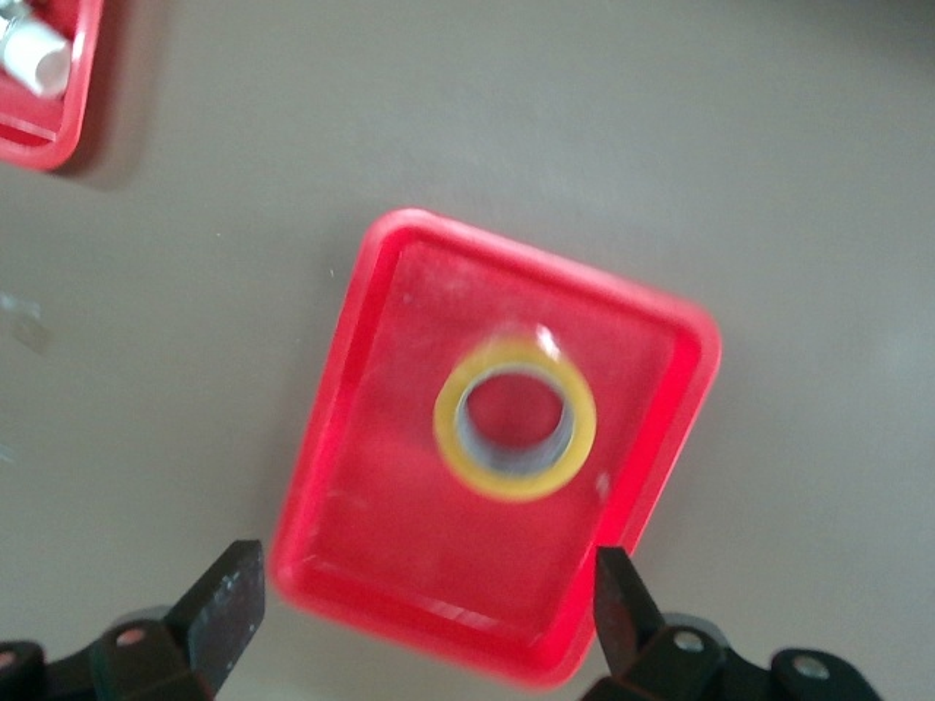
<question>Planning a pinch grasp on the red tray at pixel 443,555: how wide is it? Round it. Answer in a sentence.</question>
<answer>That'd be about 10 inches.</answer>
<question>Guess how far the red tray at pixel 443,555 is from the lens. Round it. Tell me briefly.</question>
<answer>Roughly 19 inches from the viewpoint.</answer>
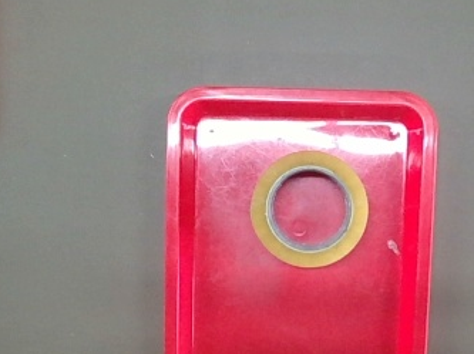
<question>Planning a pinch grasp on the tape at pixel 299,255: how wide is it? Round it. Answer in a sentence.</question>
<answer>That'd be about 4 inches.</answer>
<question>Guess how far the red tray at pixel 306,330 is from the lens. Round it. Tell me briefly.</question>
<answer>Roughly 23 inches from the viewpoint.</answer>
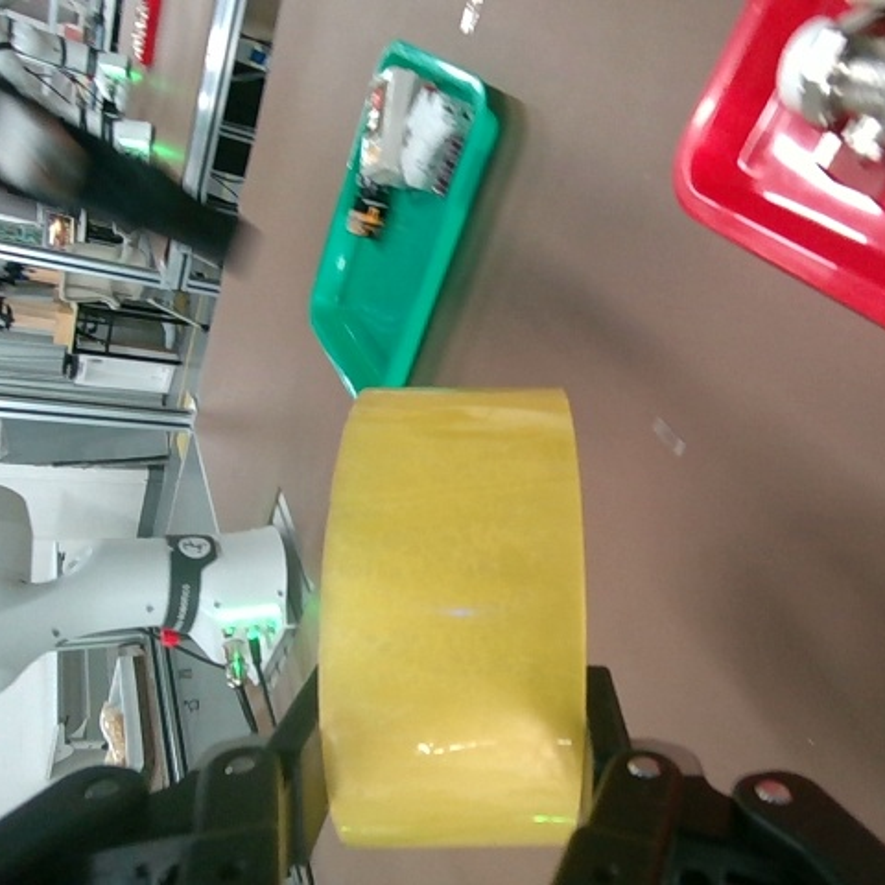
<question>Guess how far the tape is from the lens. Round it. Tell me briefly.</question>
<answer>Roughly 5 inches from the viewpoint.</answer>
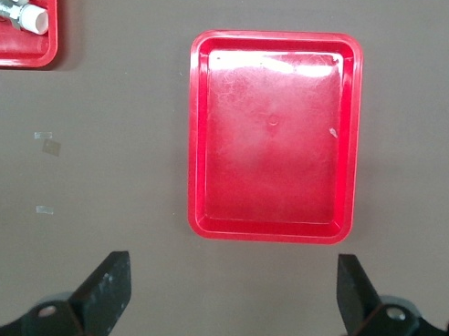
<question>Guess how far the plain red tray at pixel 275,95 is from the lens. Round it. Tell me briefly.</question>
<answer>Roughly 23 inches from the viewpoint.</answer>
